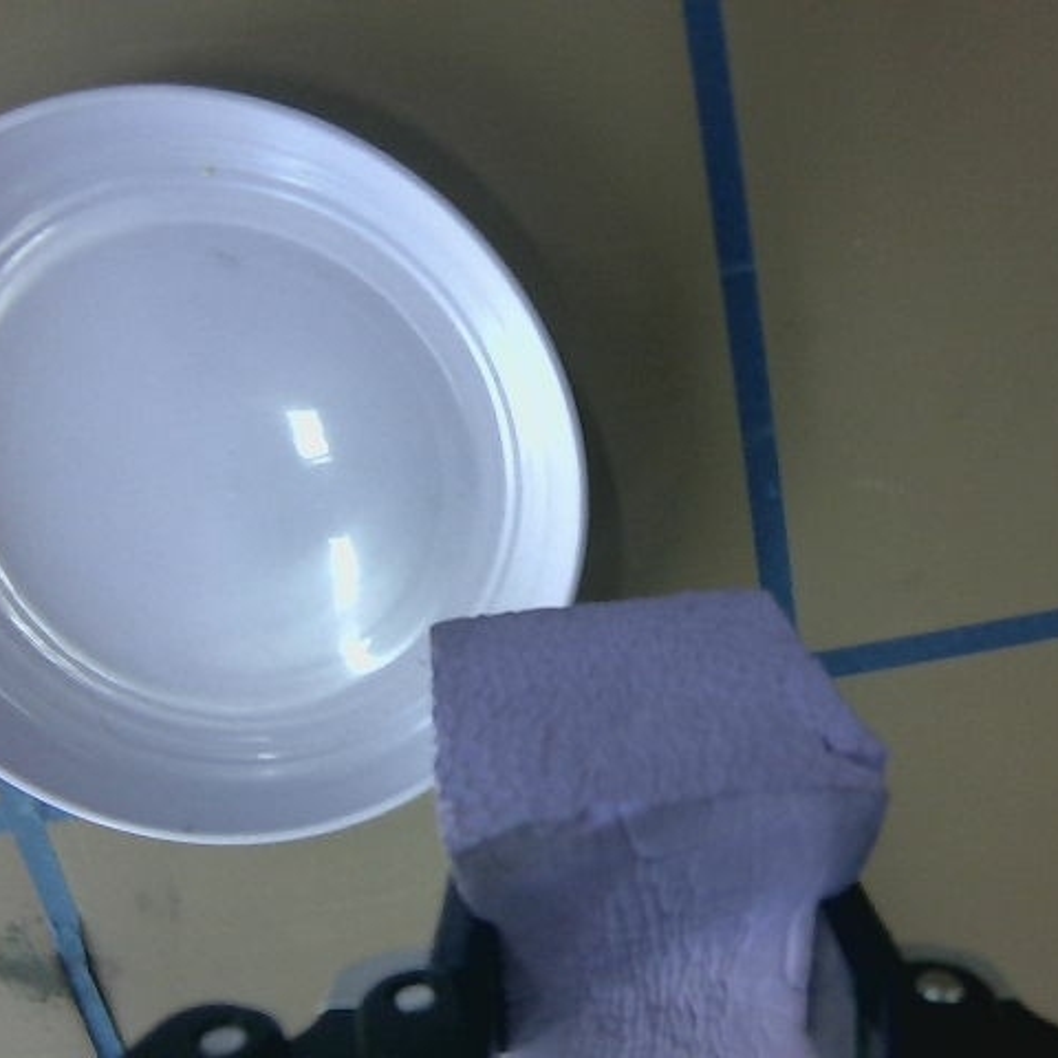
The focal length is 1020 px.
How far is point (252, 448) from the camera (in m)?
0.281
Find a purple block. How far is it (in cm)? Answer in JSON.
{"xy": [649, 818], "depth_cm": 12.6}
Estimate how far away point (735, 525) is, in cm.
29.8
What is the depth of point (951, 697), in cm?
31.8
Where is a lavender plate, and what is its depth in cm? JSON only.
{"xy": [181, 439], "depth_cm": 27.8}
